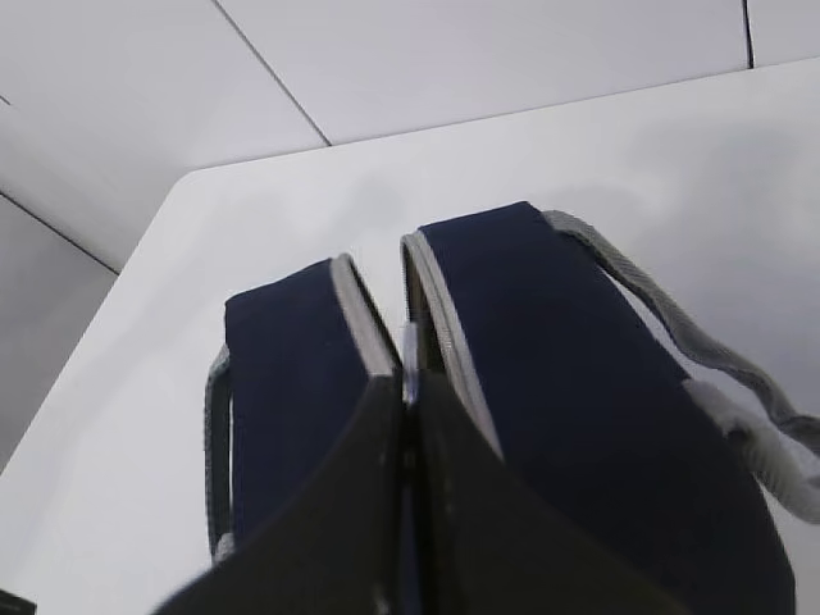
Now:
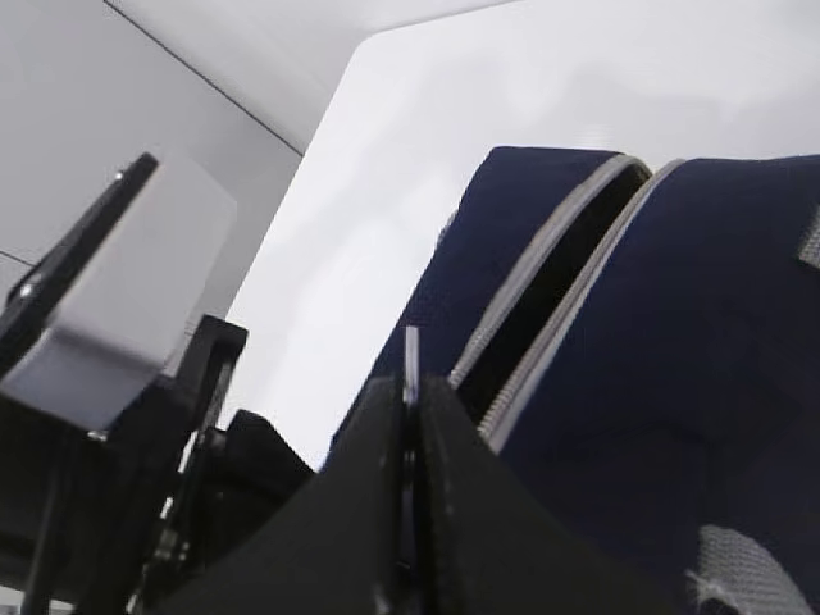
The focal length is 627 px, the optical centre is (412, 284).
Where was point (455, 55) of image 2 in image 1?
[264, 193]
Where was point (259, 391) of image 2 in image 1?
[32, 548]
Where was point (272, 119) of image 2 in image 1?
[95, 247]
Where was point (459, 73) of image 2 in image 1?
[267, 210]
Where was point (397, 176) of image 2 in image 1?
[202, 306]
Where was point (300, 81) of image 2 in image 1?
[122, 210]
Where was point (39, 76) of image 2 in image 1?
out of view
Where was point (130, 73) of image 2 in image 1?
out of view
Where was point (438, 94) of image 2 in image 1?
[247, 228]
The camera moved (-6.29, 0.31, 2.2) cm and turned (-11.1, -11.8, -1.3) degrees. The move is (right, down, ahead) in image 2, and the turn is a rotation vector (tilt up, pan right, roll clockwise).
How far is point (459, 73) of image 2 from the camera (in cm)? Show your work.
In image 1: (267, 210)
Lens distortion: small
Without the rotation = (267, 210) rotated by (11.1, 11.8, 1.3) degrees = (399, 84)
Shift in x = 399 - 459 = -60 px
Pixels from centre = 399 - 412 = -13 px
Depth = (focal length × move right - pixels from centre × move ahead) / shift = (627 × (-6.29) - (-13) × 2.2) / (-60) = (-3943.83 - (-28.6)) / (-60) = -3915.23 / (-60) = 65.3 cm
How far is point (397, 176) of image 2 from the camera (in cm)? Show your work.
In image 1: (202, 306)
Lens distortion: small
Without the rotation = (202, 306) rotated by (11.1, 11.8, 1.3) degrees = (338, 182)
Shift in x = 338 - 397 = -59 px
Pixels from centre = 338 - 412 = -74 px
Depth = (focal length × move right - pixels from centre × move ahead) / shift = (627 × (-6.29) - (-74) × 2.2) / (-59) = (-3943.83 - (-162.8)) / (-59) = -3781.03 / (-59) = 64.1 cm
